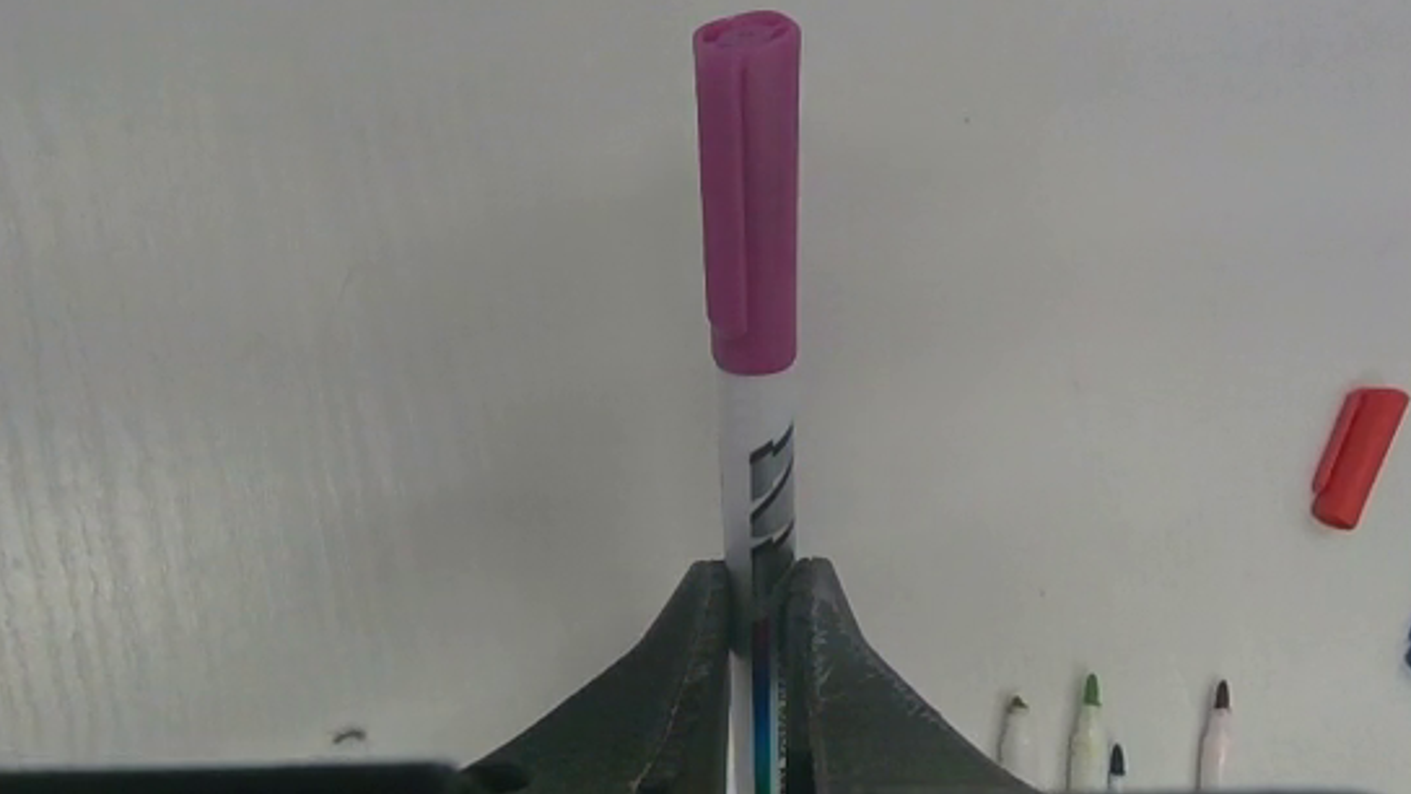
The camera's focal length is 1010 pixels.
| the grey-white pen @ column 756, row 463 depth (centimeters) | 13.1 |
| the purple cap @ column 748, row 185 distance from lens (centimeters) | 11.5 |
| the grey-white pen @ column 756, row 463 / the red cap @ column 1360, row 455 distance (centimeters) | 20.6 |
